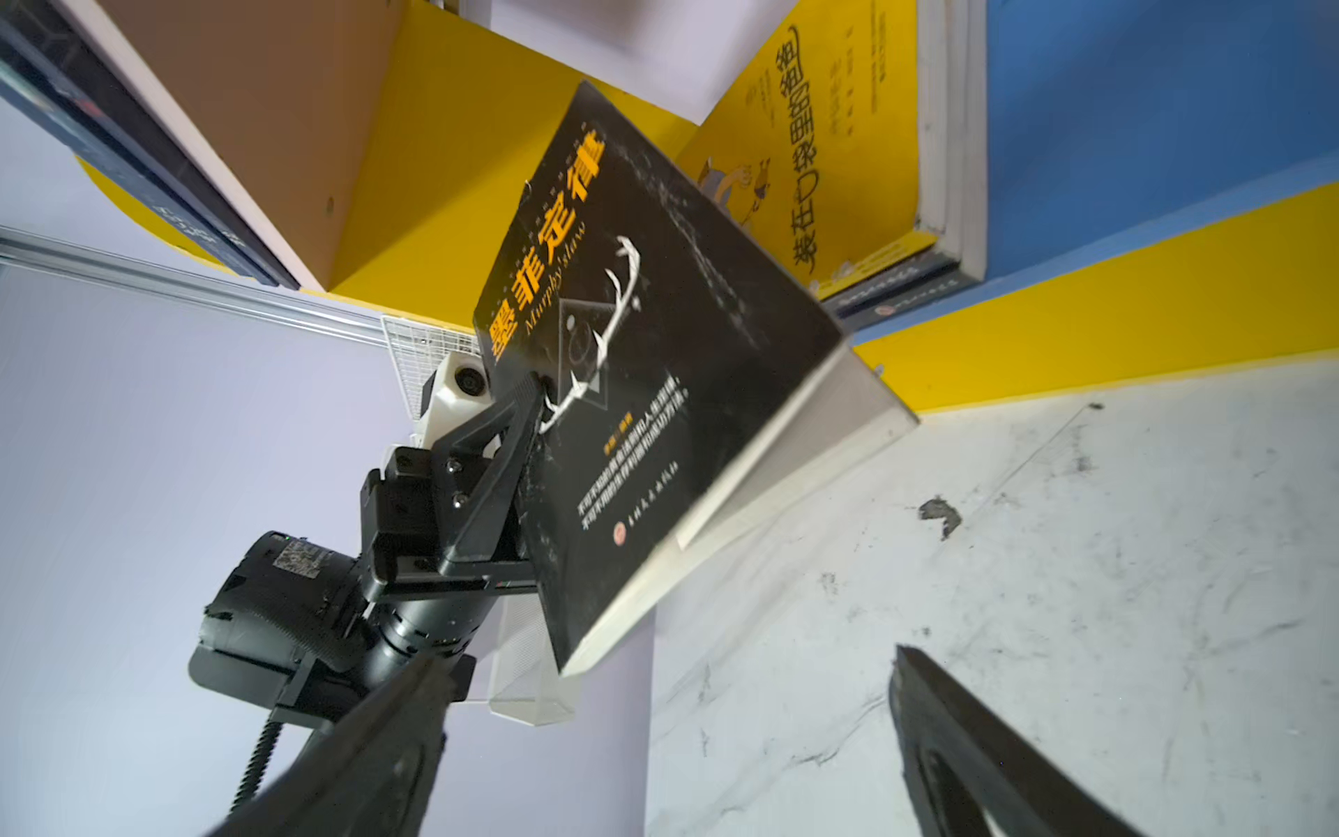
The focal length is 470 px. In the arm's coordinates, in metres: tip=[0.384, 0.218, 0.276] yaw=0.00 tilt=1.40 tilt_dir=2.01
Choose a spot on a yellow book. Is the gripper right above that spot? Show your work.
Yellow book: at (835, 144)
Where the gripper would land: (1295, 716)
Gap right in the image ≈ 0.038 m, after correcting for the viewing angle (in raw pixels, the point is left of the landing spot)
Gap up in the image ≈ 0.182 m
Image right, in the arm's axes = (cos(yaw), sin(yaw)) = (cos(0.00), sin(0.00)) = (1.000, 0.000)
Image up, in the arm's axes = (-sin(yaw), cos(yaw)) = (0.000, 1.000)
Move = gap right × image right + gap up × image up = 0.038 × (1.000, 0.000) + 0.182 × (0.000, 1.000) = (0.038, 0.182) m
Target = tip + move = (0.384, 0.218) + (0.038, 0.182) = (0.422, 0.400) m
Length of the move = √(0.038² + 0.182²) = 0.186 m
Lined up (within 0.02 m)? 0.186 ≥ 0.02, so no
